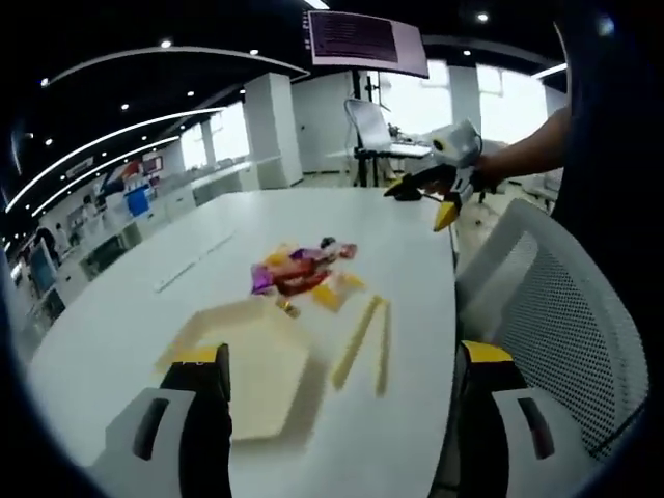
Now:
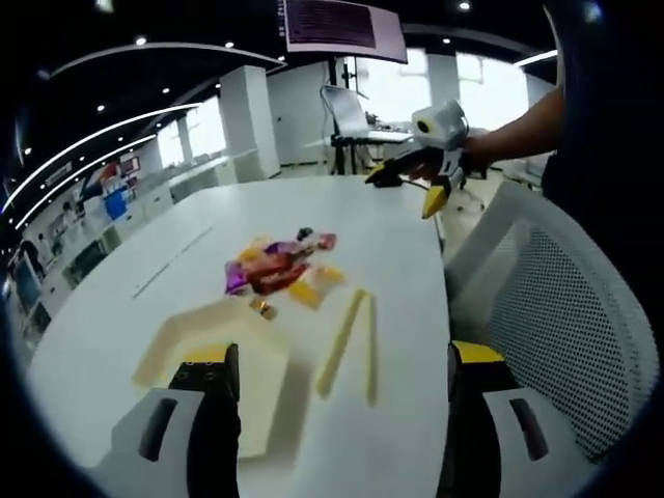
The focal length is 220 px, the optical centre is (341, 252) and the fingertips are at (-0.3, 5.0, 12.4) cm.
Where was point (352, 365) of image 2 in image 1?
[365, 362]
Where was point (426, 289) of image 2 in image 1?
[438, 299]
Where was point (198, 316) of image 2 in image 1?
[225, 312]
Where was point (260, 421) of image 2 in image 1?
[278, 408]
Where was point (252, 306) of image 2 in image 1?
[278, 305]
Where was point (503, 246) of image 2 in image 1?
[510, 262]
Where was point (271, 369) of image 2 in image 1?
[292, 362]
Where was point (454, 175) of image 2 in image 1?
[465, 192]
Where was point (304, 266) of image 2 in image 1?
[326, 272]
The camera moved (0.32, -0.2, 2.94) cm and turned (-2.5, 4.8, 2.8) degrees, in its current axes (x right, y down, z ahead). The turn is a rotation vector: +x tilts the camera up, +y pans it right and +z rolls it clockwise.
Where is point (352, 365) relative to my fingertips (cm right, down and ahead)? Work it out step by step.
In image 1: (365, 362)
Lens distortion: small
Without the rotation = (365, 362) rotated by (2.5, -4.8, -2.8) degrees = (351, 349)
Disparity in y = 349 - 365 = -16 px
Pixels from centre = 349 - 252 = 97 px
Depth = (focal length * move down - pixels from centre * move ahead) / disparity = (220 * (-0.2) - 97 * 2.94) / (-16) = (-44 - 285.18) / (-16) = -329.18 / (-16) = 20.6 cm
Right of the camera ≈ 1.1 cm
Down from the camera ≈ 11.7 cm
From the fingertips = (right, down, depth) - fingertips = (1.1, 11.7, 20.6) - (-0.3, 5.0, 12.4) = (1.4, 6.7, 8.2) cm
Between the fingers? no
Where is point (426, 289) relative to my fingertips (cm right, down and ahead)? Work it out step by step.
In image 1: (438, 299)
Lens distortion: small
Without the rotation = (438, 299) rotated by (2.5, -4.8, -2.8) degrees = (418, 284)
Disparity in x = 418 - 426 = -8 px, too small to triangulate
Estimated depth ≈ 28.2 cm
Right of the camera ≈ 11.7 cm
Down from the camera ≈ 5.1 cm
From the fingertips = (right, down, depth) - fingertips = (11.7, 5.1, 28.2) - (-0.3, 5.0, 12.4) = (12.0, 0.1, 15.8) cm
Between the fingers? no
